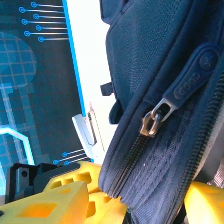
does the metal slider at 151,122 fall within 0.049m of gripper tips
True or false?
true
